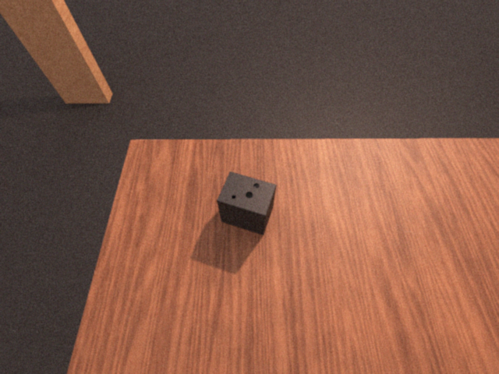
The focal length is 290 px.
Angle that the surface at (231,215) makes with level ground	90°
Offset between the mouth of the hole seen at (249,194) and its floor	7 millimetres
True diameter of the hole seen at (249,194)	10 millimetres
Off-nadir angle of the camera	31°
